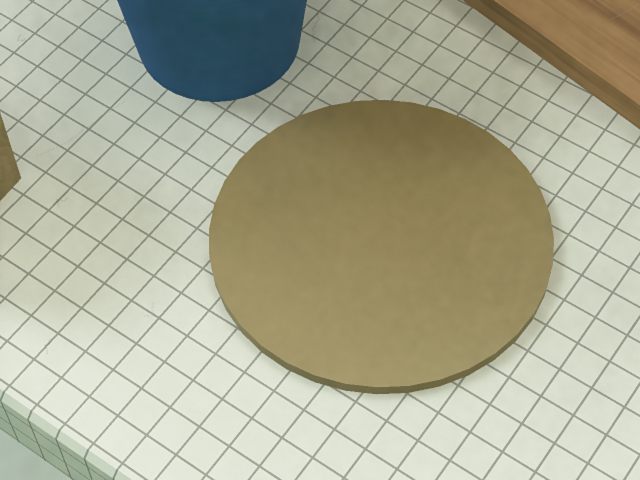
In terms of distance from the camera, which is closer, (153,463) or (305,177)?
(153,463)

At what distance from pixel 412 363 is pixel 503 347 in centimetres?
2.5

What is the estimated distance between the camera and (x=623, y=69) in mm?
421

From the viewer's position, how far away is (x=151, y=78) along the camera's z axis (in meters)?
0.434

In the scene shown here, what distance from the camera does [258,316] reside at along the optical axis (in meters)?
0.381

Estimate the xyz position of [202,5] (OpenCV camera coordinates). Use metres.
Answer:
(-0.032, -0.064, 0.383)

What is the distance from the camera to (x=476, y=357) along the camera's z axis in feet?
1.225

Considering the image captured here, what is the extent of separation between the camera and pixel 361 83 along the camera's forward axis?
0.432m

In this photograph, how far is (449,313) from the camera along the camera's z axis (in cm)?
38.1

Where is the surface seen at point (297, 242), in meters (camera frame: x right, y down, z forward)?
(-0.006, 0.001, 0.394)

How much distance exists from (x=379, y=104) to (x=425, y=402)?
0.324 ft

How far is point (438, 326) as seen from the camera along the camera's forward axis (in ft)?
1.243

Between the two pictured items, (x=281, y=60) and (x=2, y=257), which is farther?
(x=281, y=60)

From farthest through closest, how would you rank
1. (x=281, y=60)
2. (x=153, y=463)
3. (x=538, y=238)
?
(x=281, y=60) → (x=538, y=238) → (x=153, y=463)

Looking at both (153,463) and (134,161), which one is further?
(134,161)

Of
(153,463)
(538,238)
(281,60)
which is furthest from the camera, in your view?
(281,60)

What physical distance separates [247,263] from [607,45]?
13.1cm

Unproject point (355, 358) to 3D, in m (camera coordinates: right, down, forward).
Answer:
(0.009, 0.032, 0.374)

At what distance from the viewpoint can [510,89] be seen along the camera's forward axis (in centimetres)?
43.0

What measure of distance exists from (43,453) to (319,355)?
0.083m

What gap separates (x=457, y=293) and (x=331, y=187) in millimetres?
50

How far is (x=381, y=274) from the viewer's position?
1.274 ft

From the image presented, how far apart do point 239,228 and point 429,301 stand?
5.8cm
